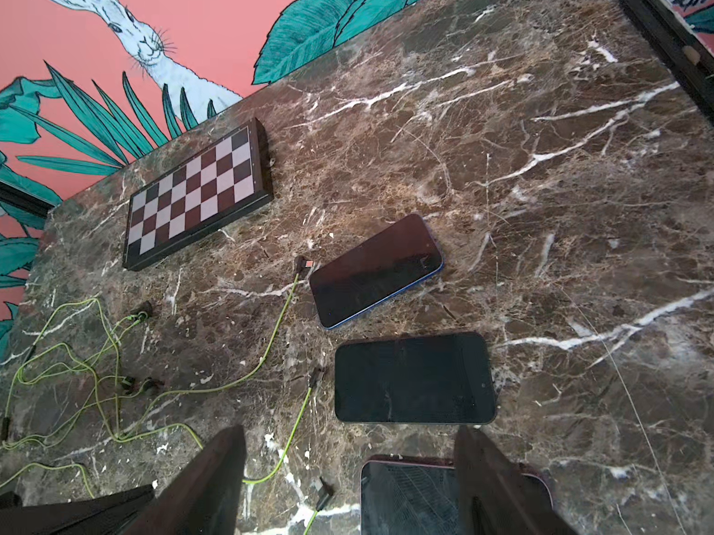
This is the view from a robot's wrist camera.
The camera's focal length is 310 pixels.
the checkerboard at pixel 217,186 lateral displacement from the fingertips ... left 19.8 centimeters
the black phone at pixel 418,379 distance from fingertips ... 20.3 centimeters
the checkerboard at pixel 217,186 approach depth from the gripper tips ... 40.3 centimeters
